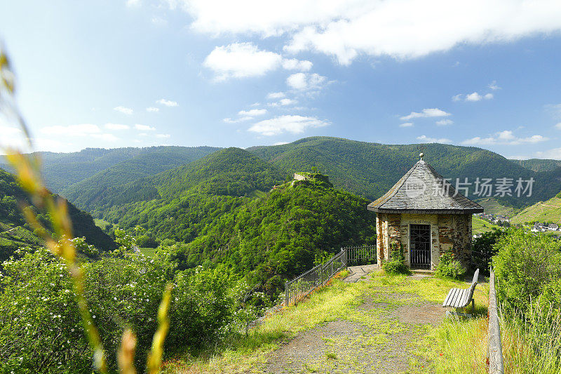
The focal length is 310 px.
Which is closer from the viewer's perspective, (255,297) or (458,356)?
(458,356)

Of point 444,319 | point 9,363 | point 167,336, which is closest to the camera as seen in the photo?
point 9,363

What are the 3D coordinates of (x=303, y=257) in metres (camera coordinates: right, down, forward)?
(2.30, 6.93, 30.23)

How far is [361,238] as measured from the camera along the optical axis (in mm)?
33000

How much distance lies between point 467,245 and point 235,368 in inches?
437

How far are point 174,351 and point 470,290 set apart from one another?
6.92 m

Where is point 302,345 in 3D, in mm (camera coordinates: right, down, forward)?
(495, 3553, 6930)

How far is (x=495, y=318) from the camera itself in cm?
438

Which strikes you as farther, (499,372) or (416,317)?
(416,317)

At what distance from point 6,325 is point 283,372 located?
4516 mm

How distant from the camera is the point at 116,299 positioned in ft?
18.4

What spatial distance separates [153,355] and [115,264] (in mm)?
6298

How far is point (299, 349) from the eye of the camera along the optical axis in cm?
673

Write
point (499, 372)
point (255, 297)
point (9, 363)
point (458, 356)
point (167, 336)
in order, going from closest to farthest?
1. point (499, 372)
2. point (9, 363)
3. point (458, 356)
4. point (167, 336)
5. point (255, 297)

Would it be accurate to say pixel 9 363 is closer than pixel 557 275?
Yes

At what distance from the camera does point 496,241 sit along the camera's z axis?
40.4ft

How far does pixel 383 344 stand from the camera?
268 inches

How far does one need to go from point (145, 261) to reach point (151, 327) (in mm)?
1327

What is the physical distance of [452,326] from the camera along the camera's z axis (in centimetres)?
689

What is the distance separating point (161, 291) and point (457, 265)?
35.6ft

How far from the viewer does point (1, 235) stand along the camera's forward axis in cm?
3294

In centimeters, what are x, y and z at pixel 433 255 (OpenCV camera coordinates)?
(626, 282, 1270)

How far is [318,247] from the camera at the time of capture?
3172 centimetres
